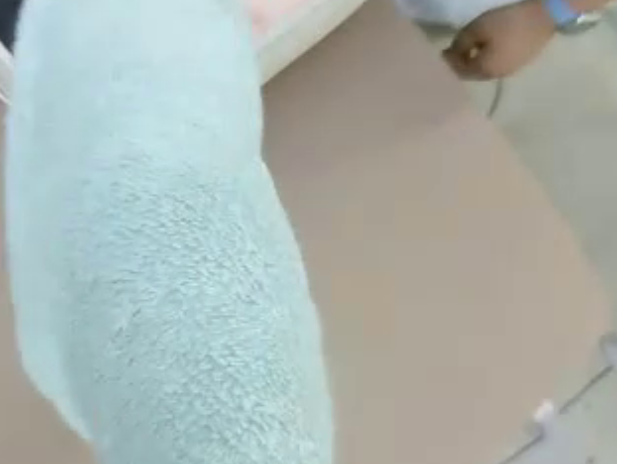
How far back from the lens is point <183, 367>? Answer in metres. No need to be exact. 0.11 m
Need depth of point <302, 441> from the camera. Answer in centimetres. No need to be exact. 10 cm
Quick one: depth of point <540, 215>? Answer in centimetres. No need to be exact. 63 cm
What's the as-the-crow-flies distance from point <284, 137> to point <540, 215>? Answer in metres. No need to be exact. 0.24 m
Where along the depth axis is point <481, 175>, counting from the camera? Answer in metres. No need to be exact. 0.62 m
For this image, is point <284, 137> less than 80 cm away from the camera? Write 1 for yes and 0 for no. 1
